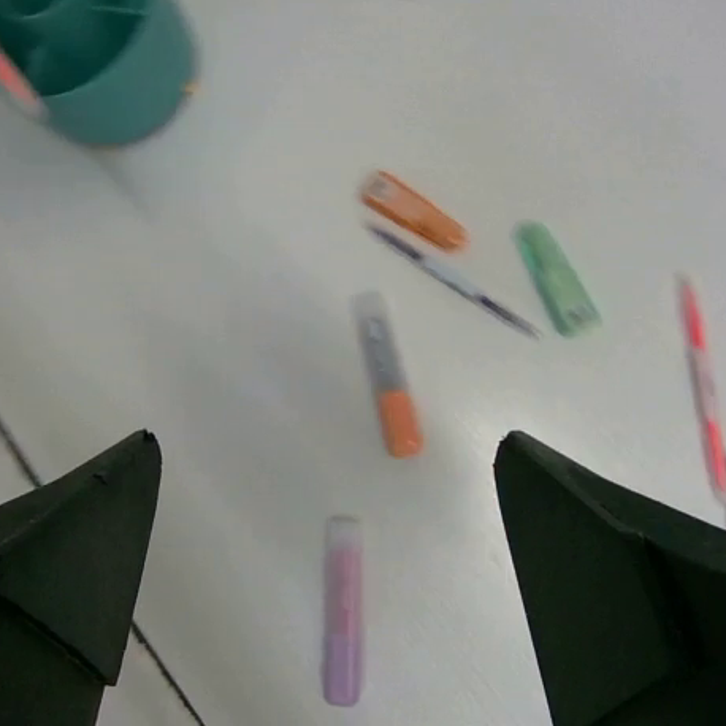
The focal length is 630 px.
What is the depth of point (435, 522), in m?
0.427
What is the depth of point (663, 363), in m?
0.419
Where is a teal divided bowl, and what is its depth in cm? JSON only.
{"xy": [97, 35], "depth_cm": 44.0}
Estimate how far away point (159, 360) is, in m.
0.479
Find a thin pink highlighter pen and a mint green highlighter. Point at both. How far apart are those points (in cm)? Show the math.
Thin pink highlighter pen: at (344, 555), depth: about 43.2 cm
Mint green highlighter: at (573, 313), depth: about 42.2 cm
Offset across the image: about 22.8 cm
Depth offset = 43.2 - 42.2 = 1.0 cm
Total distance = sqrt(offset across the image^2 + depth offset^2) = sqrt(22.8^2 + 1.0^2) = 22.8 cm
